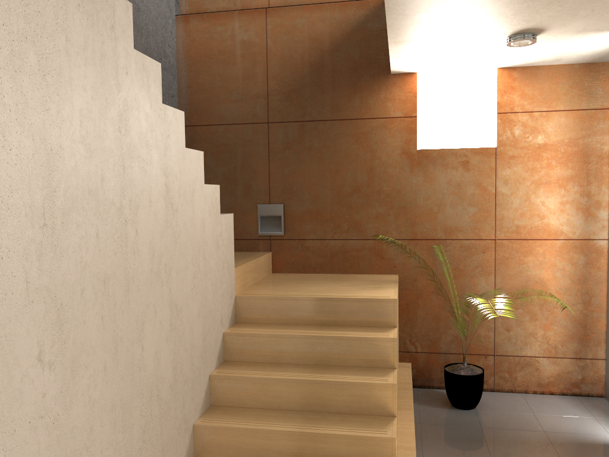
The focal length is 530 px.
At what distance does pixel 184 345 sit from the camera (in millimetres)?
2654

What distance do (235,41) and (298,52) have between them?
547mm

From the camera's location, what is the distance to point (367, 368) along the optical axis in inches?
121

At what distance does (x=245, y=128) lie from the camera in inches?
174

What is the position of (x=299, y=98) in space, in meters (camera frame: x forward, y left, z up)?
(4.32, 0.04, 1.06)

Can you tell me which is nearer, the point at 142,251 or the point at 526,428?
the point at 142,251

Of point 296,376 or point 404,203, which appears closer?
point 296,376

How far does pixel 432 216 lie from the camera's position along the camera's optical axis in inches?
165

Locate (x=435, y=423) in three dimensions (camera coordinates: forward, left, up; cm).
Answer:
(363, -90, -134)

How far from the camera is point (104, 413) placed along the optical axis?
1947mm

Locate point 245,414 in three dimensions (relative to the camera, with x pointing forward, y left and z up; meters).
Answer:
(2.88, 0.32, -1.02)

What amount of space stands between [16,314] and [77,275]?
0.97ft

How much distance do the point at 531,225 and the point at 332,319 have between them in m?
1.82

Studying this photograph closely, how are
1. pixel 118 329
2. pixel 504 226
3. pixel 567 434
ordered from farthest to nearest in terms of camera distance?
pixel 504 226 > pixel 567 434 > pixel 118 329

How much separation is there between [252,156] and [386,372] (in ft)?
7.23

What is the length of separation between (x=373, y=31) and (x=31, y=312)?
3451 mm

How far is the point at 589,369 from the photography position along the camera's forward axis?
4.04 metres

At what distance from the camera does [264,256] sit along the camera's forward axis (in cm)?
422

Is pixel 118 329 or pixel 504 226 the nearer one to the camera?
pixel 118 329

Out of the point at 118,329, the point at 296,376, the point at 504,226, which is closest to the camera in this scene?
the point at 118,329

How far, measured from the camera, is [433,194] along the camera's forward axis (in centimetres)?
417

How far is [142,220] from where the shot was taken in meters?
2.23

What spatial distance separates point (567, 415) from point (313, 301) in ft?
6.65
